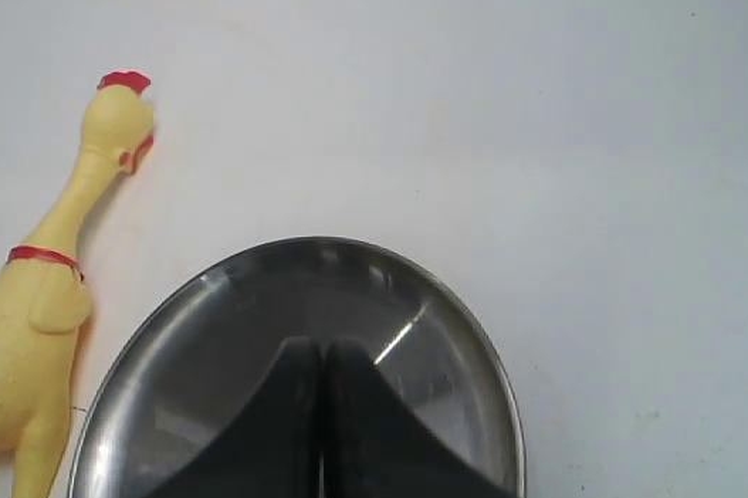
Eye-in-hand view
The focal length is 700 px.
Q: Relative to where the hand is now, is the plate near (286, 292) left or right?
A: Left, as far as I can tell.
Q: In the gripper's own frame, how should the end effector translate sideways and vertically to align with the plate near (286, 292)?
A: Shift 1.4 centimeters to the left and 11.6 centimeters down.
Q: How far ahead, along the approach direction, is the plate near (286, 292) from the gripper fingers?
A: I'd say 29.7 centimeters.
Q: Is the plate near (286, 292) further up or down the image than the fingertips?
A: The plate near (286, 292) is further up in the image.
